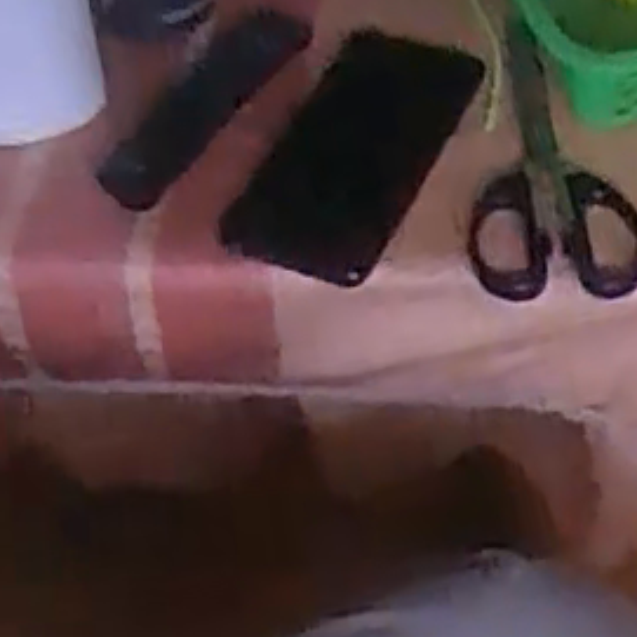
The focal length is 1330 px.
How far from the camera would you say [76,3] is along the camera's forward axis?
635 millimetres

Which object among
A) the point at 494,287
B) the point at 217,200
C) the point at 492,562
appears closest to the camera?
the point at 492,562

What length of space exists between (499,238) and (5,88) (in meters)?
0.252

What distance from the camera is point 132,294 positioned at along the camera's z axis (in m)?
0.624

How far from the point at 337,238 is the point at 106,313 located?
0.376 ft

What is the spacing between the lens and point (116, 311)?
63.2 cm

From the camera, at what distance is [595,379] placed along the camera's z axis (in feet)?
2.114

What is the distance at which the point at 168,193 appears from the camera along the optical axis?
63.8cm

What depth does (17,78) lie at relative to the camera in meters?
0.647

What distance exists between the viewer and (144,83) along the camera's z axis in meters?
0.691

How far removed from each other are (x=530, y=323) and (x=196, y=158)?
0.588 feet

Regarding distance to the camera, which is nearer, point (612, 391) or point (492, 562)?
point (492, 562)

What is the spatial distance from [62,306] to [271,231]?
104mm

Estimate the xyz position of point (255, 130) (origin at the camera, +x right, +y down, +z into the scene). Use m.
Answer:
(-0.032, -0.094, 0.666)

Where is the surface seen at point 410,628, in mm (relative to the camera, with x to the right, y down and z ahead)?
(29, 98, 441)

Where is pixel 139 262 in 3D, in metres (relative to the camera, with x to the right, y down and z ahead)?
(-0.084, -0.027, 0.630)

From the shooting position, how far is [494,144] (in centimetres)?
65.6

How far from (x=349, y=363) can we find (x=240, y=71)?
0.542 feet

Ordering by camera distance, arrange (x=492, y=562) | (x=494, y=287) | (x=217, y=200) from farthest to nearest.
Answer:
(x=217, y=200), (x=494, y=287), (x=492, y=562)

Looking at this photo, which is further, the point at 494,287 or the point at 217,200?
the point at 217,200

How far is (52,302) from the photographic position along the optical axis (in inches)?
24.69

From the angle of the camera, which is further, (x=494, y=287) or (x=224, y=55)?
(x=224, y=55)

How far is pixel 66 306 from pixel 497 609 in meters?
0.276
